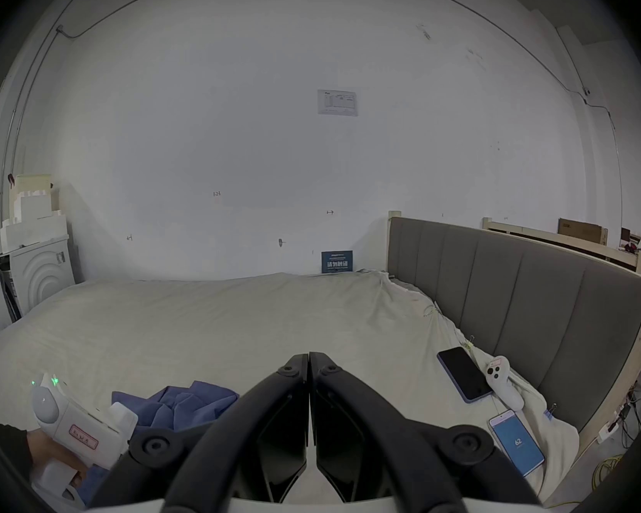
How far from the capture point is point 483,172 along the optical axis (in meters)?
1.238

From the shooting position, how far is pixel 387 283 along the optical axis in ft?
3.000

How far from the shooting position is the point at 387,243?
4.085 feet

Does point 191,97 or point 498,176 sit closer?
point 191,97

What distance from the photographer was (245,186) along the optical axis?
108.0 cm

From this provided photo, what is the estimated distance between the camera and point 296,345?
0.552 m

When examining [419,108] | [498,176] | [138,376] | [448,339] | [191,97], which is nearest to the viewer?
[138,376]

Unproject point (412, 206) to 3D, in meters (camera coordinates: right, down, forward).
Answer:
(0.553, -0.300, 1.224)

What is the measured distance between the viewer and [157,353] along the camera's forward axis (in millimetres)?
451

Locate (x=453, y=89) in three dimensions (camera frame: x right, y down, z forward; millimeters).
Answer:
(961, -1194, 1073)

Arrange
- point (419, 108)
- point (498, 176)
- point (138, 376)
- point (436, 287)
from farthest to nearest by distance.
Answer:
1. point (498, 176)
2. point (419, 108)
3. point (436, 287)
4. point (138, 376)

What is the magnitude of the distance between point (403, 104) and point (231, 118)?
1.012 m

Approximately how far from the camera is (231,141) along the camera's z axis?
3.329 feet

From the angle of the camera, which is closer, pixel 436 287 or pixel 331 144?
pixel 436 287

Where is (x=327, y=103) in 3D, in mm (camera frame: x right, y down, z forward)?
(46, -850, 1034)

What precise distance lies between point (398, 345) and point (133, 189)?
1554 millimetres

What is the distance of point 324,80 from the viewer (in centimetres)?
99.5

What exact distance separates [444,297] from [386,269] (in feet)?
1.900

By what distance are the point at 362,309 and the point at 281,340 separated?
297 millimetres

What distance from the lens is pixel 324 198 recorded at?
1.151 metres

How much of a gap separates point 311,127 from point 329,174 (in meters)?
0.286

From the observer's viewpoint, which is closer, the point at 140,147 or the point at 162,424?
the point at 162,424

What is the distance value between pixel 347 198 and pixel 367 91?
2.223 ft
